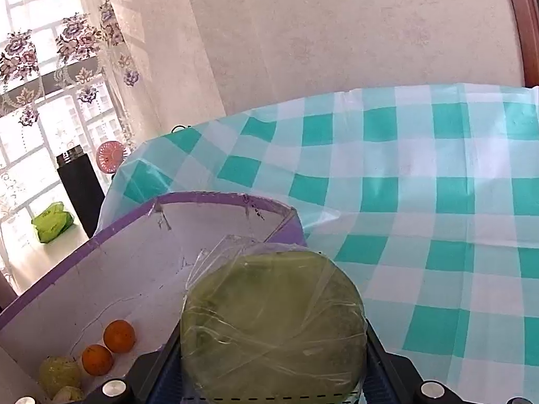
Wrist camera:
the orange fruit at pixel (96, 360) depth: 0.308 metres
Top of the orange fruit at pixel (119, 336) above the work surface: 0.032 metres
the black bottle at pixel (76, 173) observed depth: 0.481 metres
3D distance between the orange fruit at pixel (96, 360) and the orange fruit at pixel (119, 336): 0.040 metres
